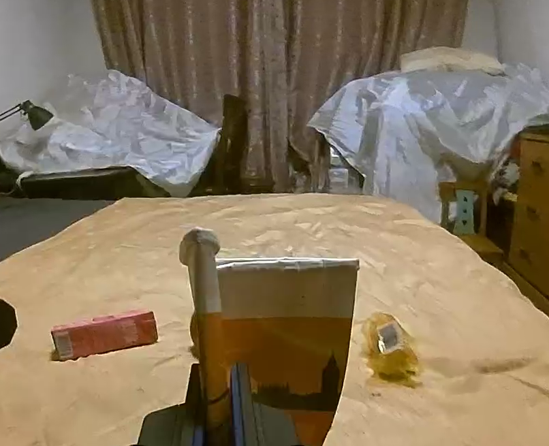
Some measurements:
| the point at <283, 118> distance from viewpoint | 8ft |
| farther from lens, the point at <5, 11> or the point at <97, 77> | The point at <97, 77> |
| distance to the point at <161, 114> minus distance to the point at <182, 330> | 6ft |
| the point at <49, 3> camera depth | 7ft |
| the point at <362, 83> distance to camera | 8ft |
